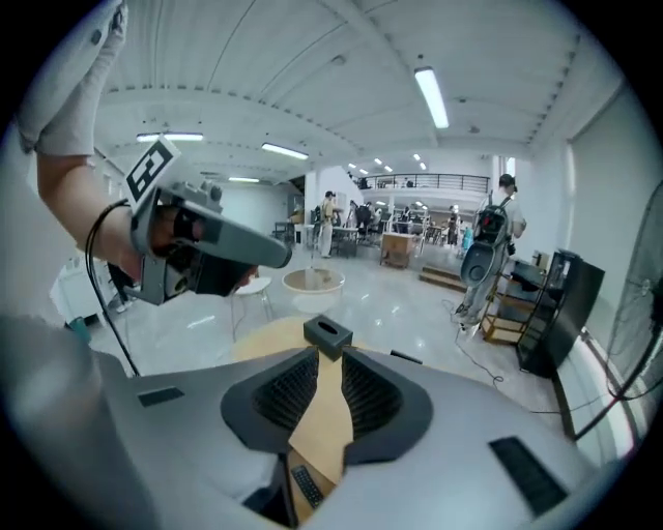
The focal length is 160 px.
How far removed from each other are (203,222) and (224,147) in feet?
15.546

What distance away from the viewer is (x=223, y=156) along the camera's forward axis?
3309 millimetres

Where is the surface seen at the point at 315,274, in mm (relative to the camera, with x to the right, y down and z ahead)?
(-171, 82, 1760)

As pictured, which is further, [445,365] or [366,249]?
[366,249]

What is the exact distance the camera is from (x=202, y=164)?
11.241ft

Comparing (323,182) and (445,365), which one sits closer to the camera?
(445,365)

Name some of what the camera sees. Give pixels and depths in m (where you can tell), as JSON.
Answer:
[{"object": "dark remote", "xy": [303, 482]}, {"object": "tissue box", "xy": [326, 335], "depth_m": 0.633}]

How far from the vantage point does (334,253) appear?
4704 millimetres

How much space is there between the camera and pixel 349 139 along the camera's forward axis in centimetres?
299.5

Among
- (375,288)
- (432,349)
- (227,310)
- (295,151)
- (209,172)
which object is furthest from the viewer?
(209,172)

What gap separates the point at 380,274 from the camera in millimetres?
3040

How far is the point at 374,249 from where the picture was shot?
4.160 m

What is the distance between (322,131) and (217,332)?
380.2 centimetres

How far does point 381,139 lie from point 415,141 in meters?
0.763

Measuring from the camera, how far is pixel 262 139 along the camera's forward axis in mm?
2803

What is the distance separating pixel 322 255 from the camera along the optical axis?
428.8 centimetres

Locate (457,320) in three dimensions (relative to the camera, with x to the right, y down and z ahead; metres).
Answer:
(1.568, 0.652, 1.551)

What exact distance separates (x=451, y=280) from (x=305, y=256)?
3.550 m
